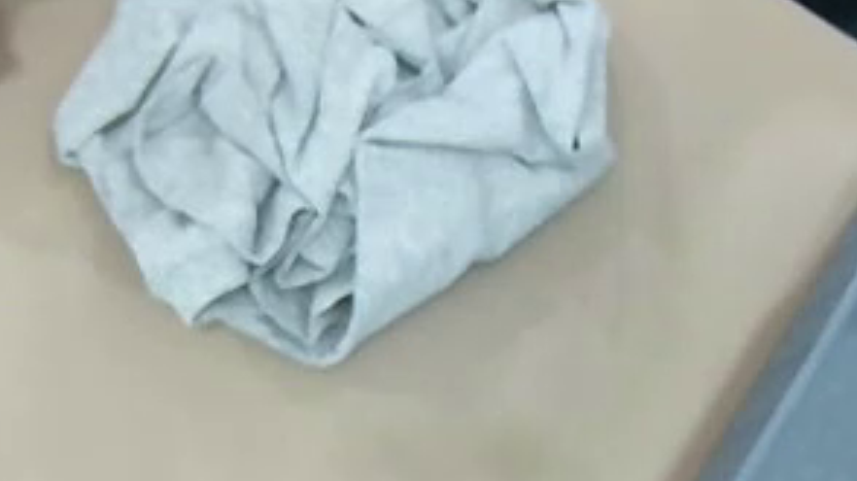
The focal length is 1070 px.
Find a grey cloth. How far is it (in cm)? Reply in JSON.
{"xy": [307, 150], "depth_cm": 46.7}
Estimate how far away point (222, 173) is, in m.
0.47
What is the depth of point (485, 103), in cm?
47.9
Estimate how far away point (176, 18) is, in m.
0.51
